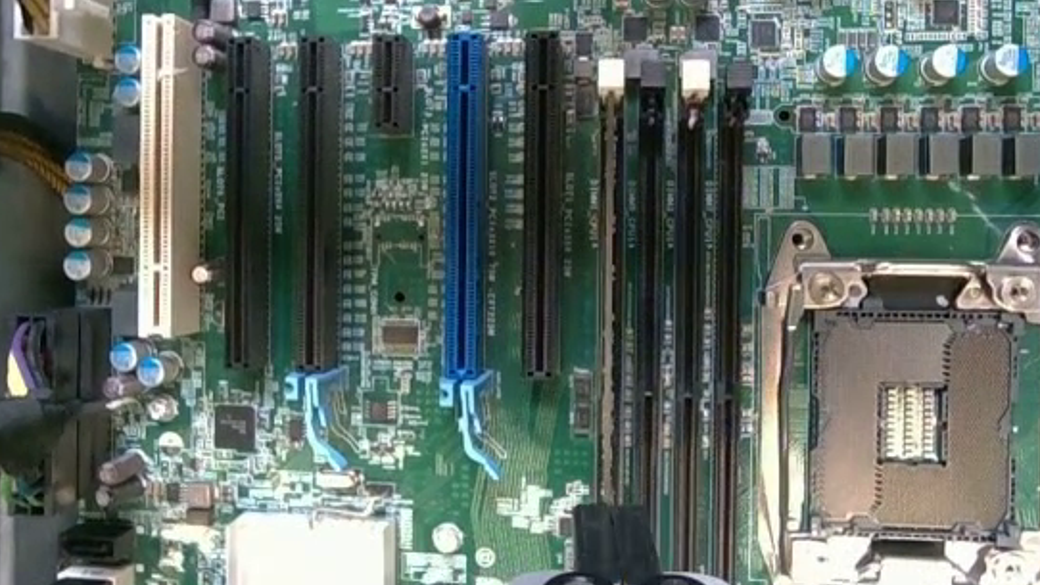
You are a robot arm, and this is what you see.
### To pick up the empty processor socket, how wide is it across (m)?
Around 0.047 metres.

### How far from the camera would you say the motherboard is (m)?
Around 0.208 metres.

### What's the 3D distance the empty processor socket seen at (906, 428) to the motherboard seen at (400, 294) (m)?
Around 0.138 metres.

